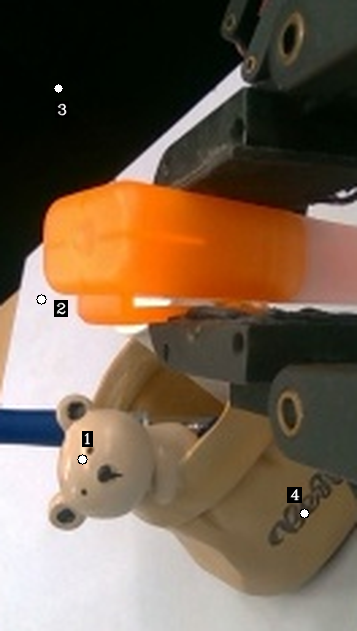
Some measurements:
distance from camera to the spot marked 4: 17.6 cm
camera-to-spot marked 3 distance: 110.7 cm
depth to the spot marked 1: 14.7 cm
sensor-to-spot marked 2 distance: 51.5 cm
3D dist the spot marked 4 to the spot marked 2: 38.0 cm
